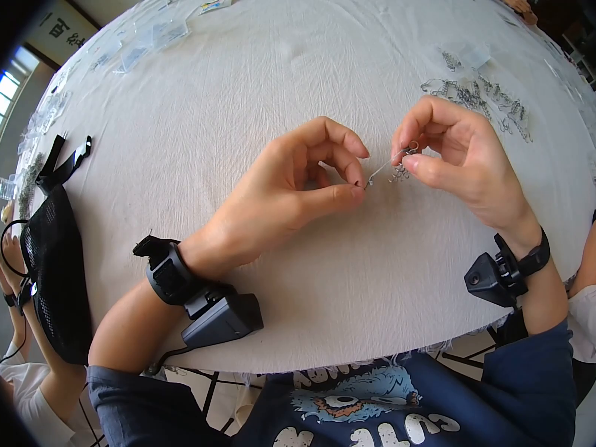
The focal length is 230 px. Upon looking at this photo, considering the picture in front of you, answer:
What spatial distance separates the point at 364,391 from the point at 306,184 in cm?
29.6

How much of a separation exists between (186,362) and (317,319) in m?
0.143

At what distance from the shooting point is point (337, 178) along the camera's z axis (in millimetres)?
184

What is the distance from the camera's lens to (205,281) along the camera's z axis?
0.496ft

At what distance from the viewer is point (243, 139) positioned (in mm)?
206

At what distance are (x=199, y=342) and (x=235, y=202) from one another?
0.112 m

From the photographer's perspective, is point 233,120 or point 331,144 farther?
point 233,120

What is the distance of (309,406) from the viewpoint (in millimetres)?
202

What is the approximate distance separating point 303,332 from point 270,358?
0.040 meters

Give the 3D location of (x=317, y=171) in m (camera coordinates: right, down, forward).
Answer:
(0.016, -0.042, 0.184)

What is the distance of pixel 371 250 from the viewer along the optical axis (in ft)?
0.601

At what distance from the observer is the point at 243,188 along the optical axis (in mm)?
136

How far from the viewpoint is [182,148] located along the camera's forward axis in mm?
211

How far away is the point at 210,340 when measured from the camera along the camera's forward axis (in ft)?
0.475

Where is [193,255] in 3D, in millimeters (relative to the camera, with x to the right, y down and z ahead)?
(-67, 20, 135)

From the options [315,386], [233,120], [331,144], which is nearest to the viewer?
[331,144]

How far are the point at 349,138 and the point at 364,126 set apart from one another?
69mm

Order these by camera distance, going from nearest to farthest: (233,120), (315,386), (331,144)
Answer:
(331,144), (233,120), (315,386)

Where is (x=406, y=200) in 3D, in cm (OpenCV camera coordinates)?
(9.6, -2.1, 18.7)

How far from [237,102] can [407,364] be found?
0.394m

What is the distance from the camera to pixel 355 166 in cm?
15.8
